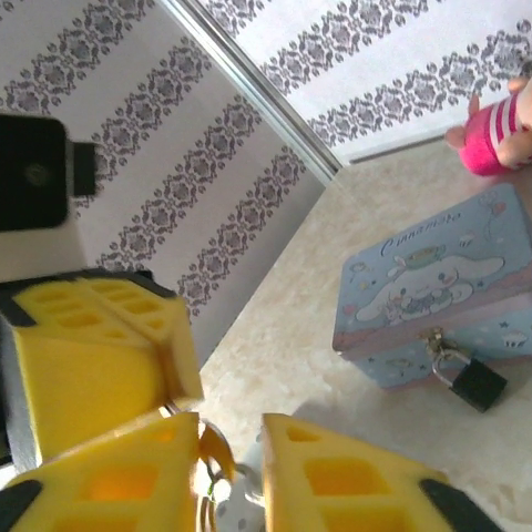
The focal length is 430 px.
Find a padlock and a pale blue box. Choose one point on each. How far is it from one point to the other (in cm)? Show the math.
Padlock: at (476, 382), depth ~ 33.0 cm
Pale blue box: at (451, 283), depth ~ 34.1 cm
Difference in the image plane ~ 7.8 cm
Depth difference = 34.1 - 33.0 = 1.1 cm
Straight-line distance = sqrt(difference in the image plane**2 + depth difference**2) = sqrt(7.8**2 + 1.1**2) = 7.9 cm
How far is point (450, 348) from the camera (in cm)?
34.3
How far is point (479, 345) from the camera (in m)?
0.34
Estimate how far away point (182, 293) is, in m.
0.79
